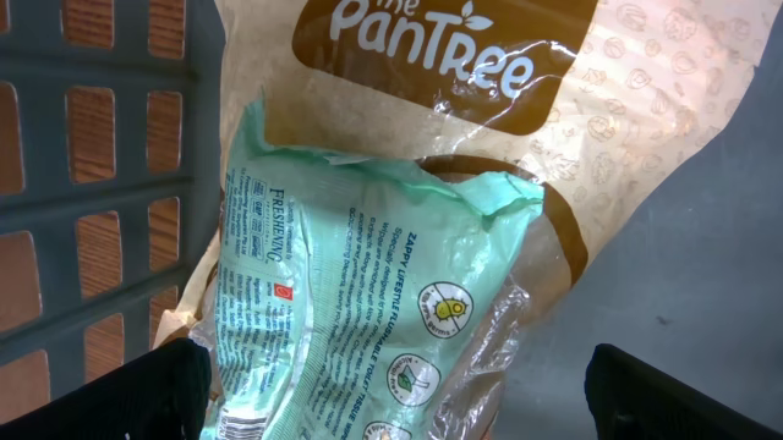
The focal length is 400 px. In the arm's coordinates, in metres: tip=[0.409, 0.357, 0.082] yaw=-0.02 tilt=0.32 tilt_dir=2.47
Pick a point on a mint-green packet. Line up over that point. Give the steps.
Mint-green packet: at (366, 304)
Where the gripper would land: (388, 361)
Offset right in the picture ≈ -0.005 m
Offset up in the picture ≈ 0.014 m
Picture right, in the arm's axes = (cos(yaw), sin(yaw)) = (cos(-0.02), sin(-0.02)) = (1.000, -0.020)
Picture up, in the arm's axes = (-sin(yaw), cos(yaw)) = (0.020, 1.000)
Move = offset right × picture right + offset up × picture up = -0.005 × (1.000, -0.020) + 0.014 × (0.020, 1.000) = (-0.005, 0.014) m
New position = tip + move = (0.409, 0.357) + (-0.005, 0.014) = (0.404, 0.371) m
Distance to move = √((-0.005)² + 0.014²) = 0.015 m
Lined up already (within 0.02 m)? 0.015 < 0.02, so yes
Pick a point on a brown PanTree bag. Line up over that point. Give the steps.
Brown PanTree bag: at (613, 146)
Where the gripper would land: (388, 361)
Offset right in the picture ≈ 0.050 m
Offset up in the picture ≈ 0.050 m
Picture right, in the arm's axes = (cos(yaw), sin(yaw)) = (cos(-0.02), sin(-0.02)) = (1.000, -0.020)
Picture up, in the arm's axes = (-sin(yaw), cos(yaw)) = (0.020, 1.000)
Move = offset right × picture right + offset up × picture up = 0.050 × (1.000, -0.020) + 0.050 × (0.020, 1.000) = (0.051, 0.049) m
New position = tip + move = (0.409, 0.357) + (0.051, 0.049) = (0.460, 0.406) m
Distance to move = √(0.051² + 0.049²) = 0.071 m
Lined up already (within 0.02 m)? 0.071 ≥ 0.02, so no
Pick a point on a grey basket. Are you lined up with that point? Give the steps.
Grey basket: at (110, 194)
Where the gripper would land: (388, 361)
Offset right in the picture ≈ -0.088 m
Offset up in the picture ≈ 0.033 m
Picture right, in the arm's axes = (cos(yaw), sin(yaw)) = (cos(-0.02), sin(-0.02)) = (1.000, -0.020)
Picture up, in the arm's axes = (-sin(yaw), cos(yaw)) = (0.020, 1.000)
Move = offset right × picture right + offset up × picture up = -0.088 × (1.000, -0.020) + 0.033 × (0.020, 1.000) = (-0.087, 0.035) m
New position = tip + move = (0.409, 0.357) + (-0.087, 0.035) = (0.322, 0.392) m
Distance to move = √((-0.087)² + 0.035²) = 0.094 m
Lined up (within 0.02 m)? 0.094 ≥ 0.02, so no
